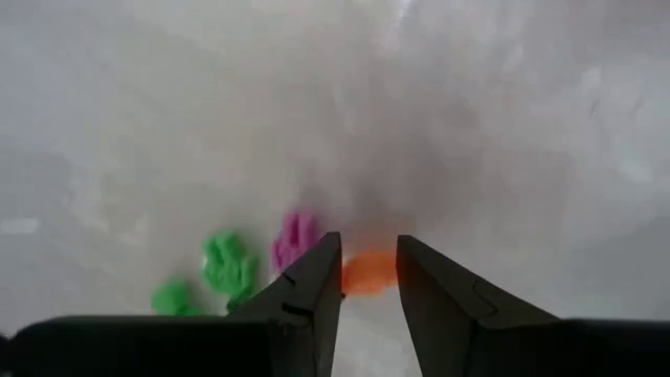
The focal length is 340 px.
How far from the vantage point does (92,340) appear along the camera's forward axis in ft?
0.113

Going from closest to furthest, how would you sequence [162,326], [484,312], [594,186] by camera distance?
[162,326], [484,312], [594,186]

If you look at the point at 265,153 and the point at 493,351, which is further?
the point at 265,153

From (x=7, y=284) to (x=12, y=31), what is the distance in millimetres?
115

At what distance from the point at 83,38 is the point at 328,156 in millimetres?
99

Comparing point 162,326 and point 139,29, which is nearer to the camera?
point 162,326

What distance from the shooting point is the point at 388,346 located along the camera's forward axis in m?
0.137

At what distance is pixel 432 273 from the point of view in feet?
0.247

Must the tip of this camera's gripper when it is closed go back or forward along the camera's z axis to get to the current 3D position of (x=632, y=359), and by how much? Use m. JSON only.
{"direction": "back", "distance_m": 0.074}

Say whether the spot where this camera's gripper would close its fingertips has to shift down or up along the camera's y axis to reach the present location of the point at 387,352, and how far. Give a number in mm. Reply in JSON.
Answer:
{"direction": "down", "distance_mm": 48}

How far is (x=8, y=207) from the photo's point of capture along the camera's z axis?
14.6 centimetres

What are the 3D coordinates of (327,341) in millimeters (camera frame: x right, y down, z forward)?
(-3, 35, 78)

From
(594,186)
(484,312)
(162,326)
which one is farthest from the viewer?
(594,186)

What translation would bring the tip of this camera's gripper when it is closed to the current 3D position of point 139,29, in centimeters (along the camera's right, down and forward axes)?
(-8.1, -7.5, 0.9)

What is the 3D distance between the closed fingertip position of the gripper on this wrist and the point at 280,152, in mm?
46

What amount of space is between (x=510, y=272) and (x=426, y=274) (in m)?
0.059

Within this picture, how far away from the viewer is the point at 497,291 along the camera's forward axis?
2.65 inches

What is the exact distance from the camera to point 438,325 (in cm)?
7.1

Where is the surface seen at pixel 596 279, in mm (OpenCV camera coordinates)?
(88, 30, 115)

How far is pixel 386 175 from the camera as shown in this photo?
0.382 feet

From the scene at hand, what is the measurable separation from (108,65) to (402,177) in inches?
4.49

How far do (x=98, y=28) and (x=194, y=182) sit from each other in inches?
2.51

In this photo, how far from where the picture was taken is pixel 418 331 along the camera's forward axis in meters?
0.084

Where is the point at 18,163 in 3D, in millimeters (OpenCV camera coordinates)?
(-133, -11, 139)

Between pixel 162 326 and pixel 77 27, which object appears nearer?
pixel 162 326

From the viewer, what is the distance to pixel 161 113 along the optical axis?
123mm

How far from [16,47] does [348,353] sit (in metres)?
0.176
